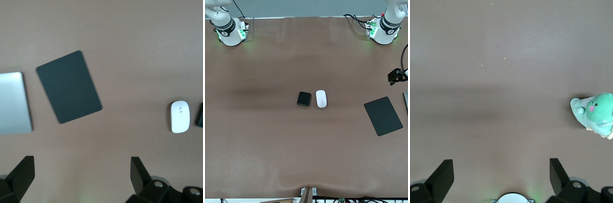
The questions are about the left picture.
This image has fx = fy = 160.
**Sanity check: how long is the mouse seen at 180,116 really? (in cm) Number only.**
11.1

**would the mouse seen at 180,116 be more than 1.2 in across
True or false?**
True.

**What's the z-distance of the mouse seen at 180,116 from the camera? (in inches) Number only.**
21.0

